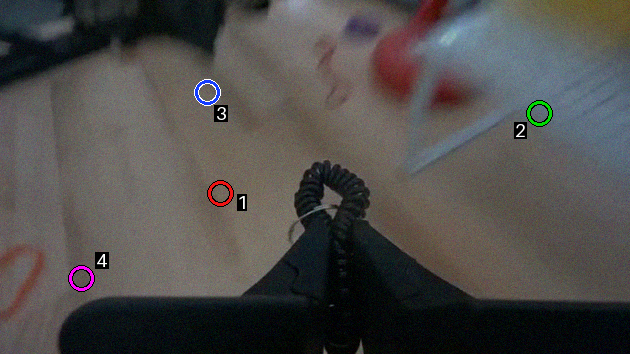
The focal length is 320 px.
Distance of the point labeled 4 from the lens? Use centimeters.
Roughly 27.6cm from the viewpoint.

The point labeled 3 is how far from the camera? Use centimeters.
The point labeled 3 sits about 42.0cm away.

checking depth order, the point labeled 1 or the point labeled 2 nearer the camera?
The point labeled 2 is nearer the lens.

